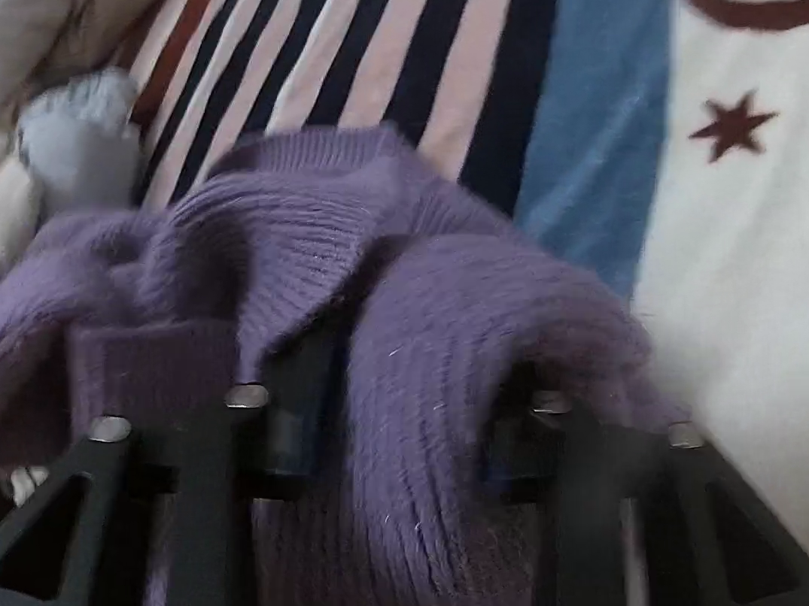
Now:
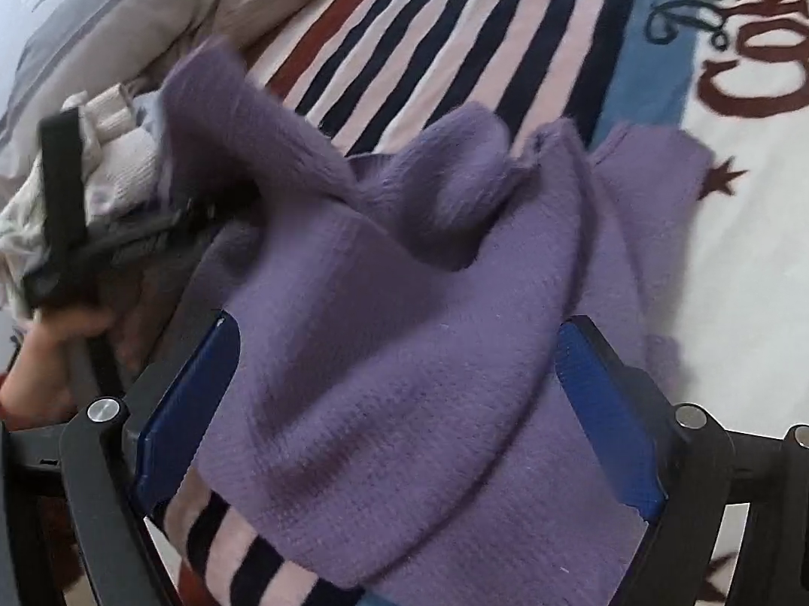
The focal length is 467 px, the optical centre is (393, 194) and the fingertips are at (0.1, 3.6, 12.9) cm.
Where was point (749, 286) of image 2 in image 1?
[792, 294]
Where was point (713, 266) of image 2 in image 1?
[745, 262]
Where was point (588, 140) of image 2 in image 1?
[539, 80]
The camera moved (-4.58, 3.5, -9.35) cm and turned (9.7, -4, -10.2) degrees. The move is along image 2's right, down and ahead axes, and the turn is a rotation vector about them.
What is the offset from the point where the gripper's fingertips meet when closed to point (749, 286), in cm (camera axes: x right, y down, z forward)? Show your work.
Match in image 1: (792, 294)
Lens distortion: too large to triangulate
Estimated depth: about 20.1 cm
Right of the camera: about 20.1 cm
Down from the camera: about 5.1 cm
Offset = (right, down, depth) - fingertips = (20.1, 5.1, 20.1) - (0.1, 3.6, 12.9) = (20.0, 1.5, 7.2) cm
Between the fingers? no
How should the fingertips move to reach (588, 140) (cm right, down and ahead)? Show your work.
Match in image 1: (539, 80)
Lens distortion: small
Corrected for the turn = (539, 80) rotated by (-9.7, 4, 10.2) degrees = (583, 189)
Shift in y = 189 - 140 = 49 px
Pixels from centre = 189 - 194 = -5 px
Depth = (focal length * move down - pixels from centre * move ahead) / shift = (467 * 3.5 - (-5) * (-9.35)) / 49 = (1634.5 - 46.75) / 49 = 1587.75 / 49 = 32.4 cm
Right of the camera: about 14.5 cm
Down from the camera: about -4.0 cm
Offset = (right, down, depth) - fingertips = (14.5, -4.0, 32.4) - (0.1, 3.6, 12.9) = (14.4, -7.6, 19.5) cm
Between the fingers? no
